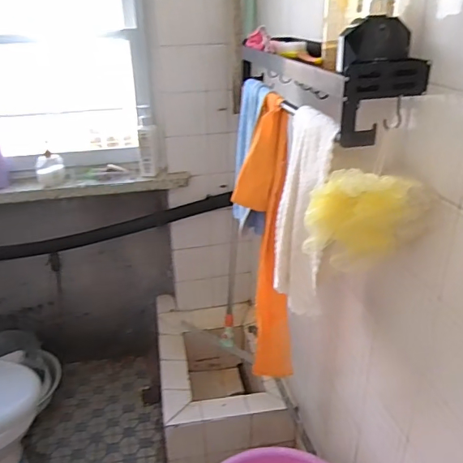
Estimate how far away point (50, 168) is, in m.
1.67
